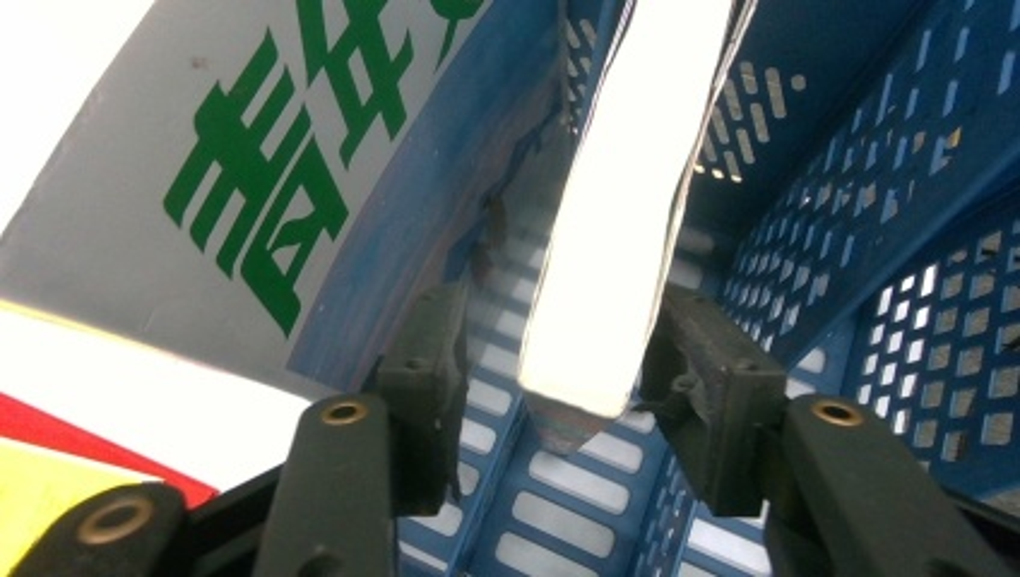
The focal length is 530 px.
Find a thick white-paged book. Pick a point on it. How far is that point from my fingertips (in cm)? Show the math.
Where the fingertips would meet: pixel (550, 319), depth ≈ 11.2 cm
Thick white-paged book: pixel (624, 195), depth ≈ 8.2 cm
Ahead = object depth − fingertip depth = 8.2 − 11.2 = -3.0 cm
Right of the fingertips ≈ 0.9 cm
Down from the fingertips ≈ -2.1 cm
Distance = √(ahead² + right² + down²) = √((-3.0)² + 0.9² + (-2.1)²) = 3.8 cm
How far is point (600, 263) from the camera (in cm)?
7.9
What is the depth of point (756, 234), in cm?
28.5
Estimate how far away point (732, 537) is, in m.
0.283
